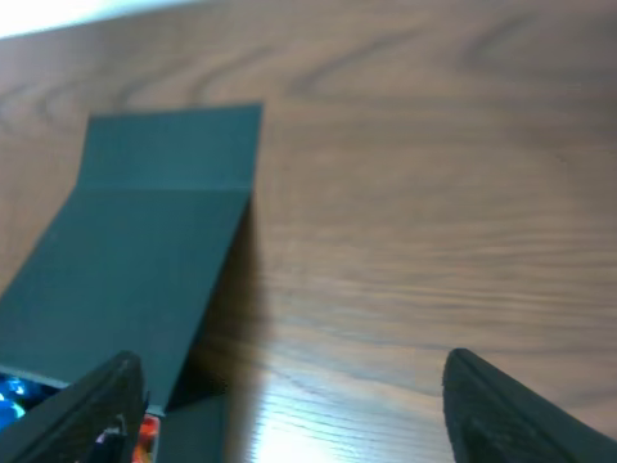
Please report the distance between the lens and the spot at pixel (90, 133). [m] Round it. approximately 0.42 m
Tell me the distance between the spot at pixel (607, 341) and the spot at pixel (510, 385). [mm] approximately 234 mm
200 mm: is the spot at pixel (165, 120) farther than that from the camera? yes
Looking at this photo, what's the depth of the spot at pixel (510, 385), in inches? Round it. approximately 3 in
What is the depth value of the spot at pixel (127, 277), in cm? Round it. approximately 32 cm
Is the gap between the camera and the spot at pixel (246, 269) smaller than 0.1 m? no
